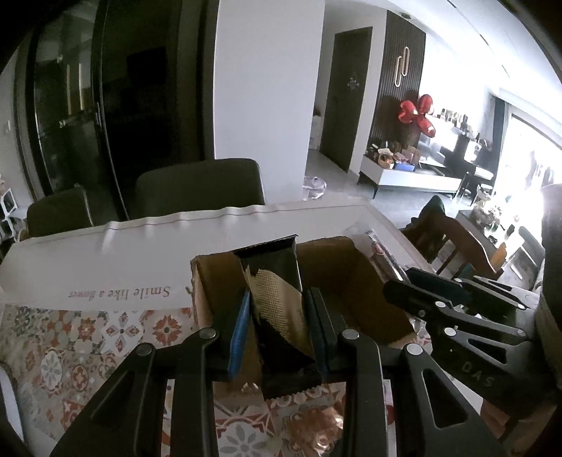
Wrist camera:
Tell me the distance from the viewpoint to the spot at pixel 273,285.
A: 5.9 cm
B: 11.4 cm
B
Tell me the distance from the viewpoint to the cardboard box at 351,281.
A: 64.9 cm
B: 32.8 cm
B
Tell me the distance from the viewpoint to the black snack packet at 278,302.
A: 10.9 cm
B: 17.5 cm
A
Tell me the distance from the viewpoint to the spot at pixel 422,155.
A: 59.8 cm
B: 30.2 cm
C: 118.6 cm
D: 235.2 cm
D
